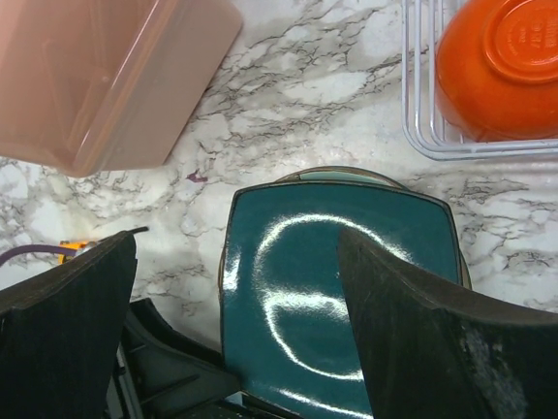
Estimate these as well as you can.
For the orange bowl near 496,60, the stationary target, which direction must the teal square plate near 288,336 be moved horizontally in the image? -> right
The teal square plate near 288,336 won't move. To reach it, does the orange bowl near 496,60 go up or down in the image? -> down
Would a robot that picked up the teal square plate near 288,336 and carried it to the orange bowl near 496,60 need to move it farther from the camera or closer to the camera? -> closer
